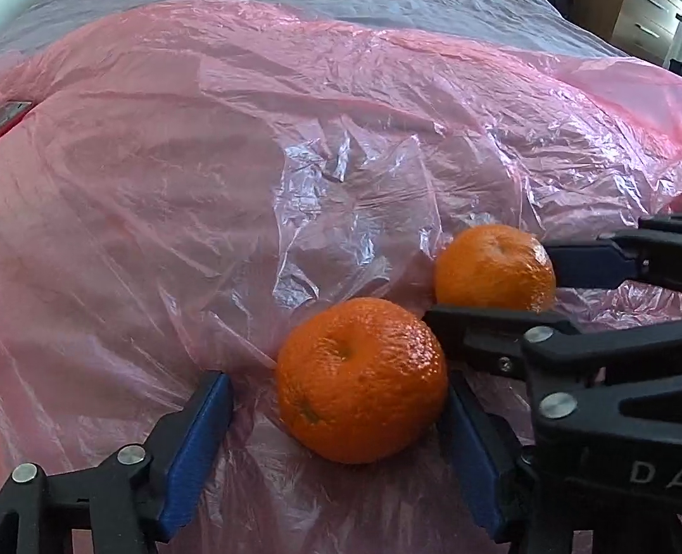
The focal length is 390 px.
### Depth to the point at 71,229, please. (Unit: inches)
5.0 inches

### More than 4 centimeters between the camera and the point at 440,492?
yep

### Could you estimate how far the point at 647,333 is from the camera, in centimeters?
6.6 centimeters

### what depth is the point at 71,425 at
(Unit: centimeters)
9.0 centimeters

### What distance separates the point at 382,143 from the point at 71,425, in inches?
6.7 inches

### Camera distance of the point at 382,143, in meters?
0.174 meters

